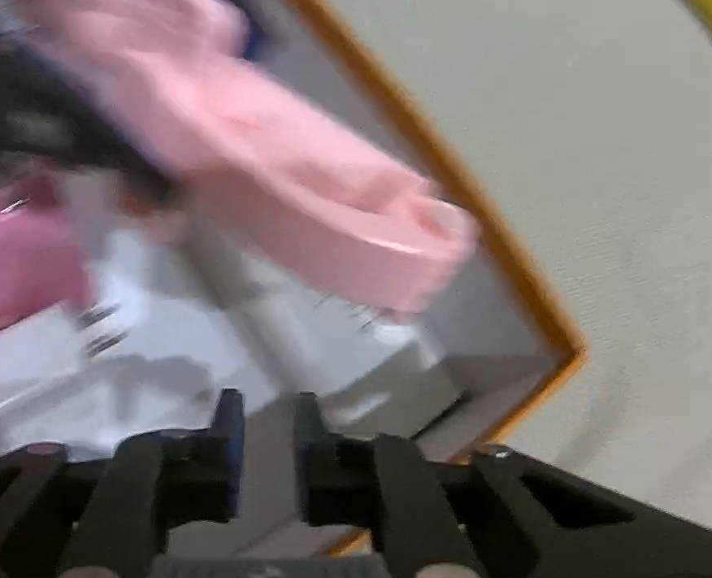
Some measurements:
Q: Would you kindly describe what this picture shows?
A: A black gripper is held over an open, orange-rimmed box containing a folded light pink item and other blurry objects, with a pale surface beside it.
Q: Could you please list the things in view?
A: Open box, pink items, dark object, pale surface, black gripper
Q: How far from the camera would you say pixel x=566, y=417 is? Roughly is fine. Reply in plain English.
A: Roughly 325 millimetres.
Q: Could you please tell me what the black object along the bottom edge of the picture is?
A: It is a gripper with two black jaws.
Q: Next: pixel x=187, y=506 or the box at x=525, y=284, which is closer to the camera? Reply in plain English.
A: Pixel x=187, y=506 is closer to the camera.
